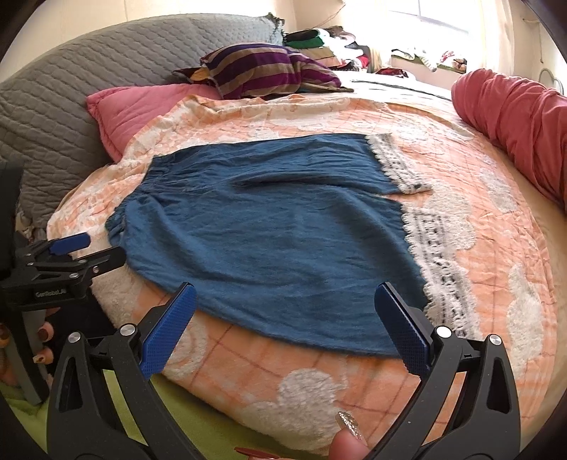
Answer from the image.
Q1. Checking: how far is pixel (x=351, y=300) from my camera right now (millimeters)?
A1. The camera is 172 millimeters from pixel (x=351, y=300).

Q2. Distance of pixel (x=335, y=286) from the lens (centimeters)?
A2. The depth is 18.2 centimeters.

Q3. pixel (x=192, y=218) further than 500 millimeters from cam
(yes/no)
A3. no

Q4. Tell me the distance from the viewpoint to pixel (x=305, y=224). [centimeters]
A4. It's about 24.7 centimeters away.

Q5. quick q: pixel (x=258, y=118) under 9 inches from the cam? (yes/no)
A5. no

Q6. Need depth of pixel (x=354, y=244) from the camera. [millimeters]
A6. 215 millimeters from the camera.

